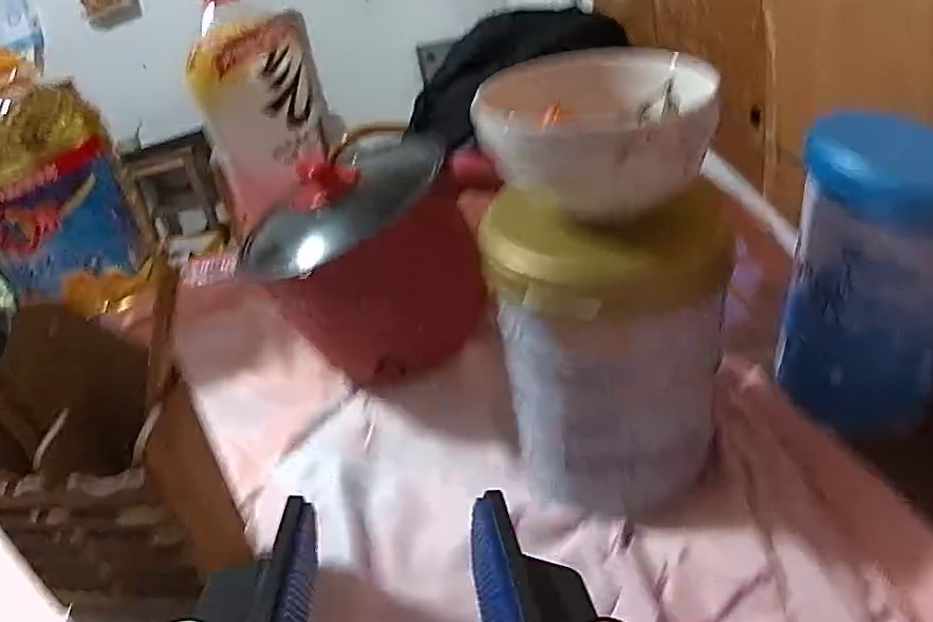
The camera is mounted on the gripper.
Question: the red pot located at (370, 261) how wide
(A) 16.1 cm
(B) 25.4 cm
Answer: (A)

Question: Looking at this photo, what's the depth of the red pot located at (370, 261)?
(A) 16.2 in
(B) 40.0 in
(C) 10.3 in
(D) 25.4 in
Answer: (A)

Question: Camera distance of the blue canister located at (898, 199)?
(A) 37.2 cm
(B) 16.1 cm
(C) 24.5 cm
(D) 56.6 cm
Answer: (C)

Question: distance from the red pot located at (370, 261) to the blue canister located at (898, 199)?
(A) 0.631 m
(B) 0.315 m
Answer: (B)

